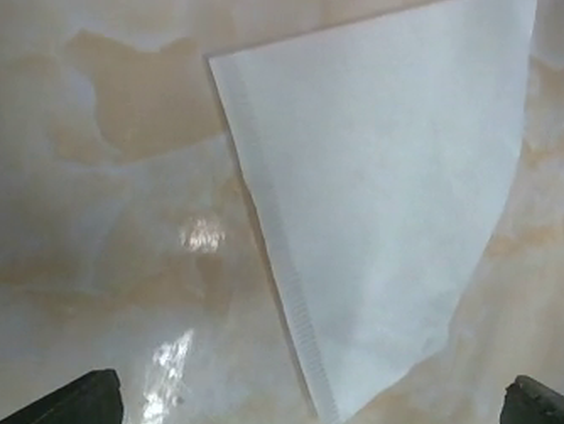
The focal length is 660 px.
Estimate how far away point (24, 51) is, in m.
0.144
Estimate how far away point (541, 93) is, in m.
0.231
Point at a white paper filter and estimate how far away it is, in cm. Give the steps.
Position in the image: (379, 129)
Opposite edges: (371, 20), (448, 330)
Apparent span = √((448 - 371)² + (330 - 20)²) = 319 px
Physical span ≈ 10.5 cm
Distance = focal length · physical span / apparent span = 660 · 10.5 / 319 = 21.7 cm
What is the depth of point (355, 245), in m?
0.204
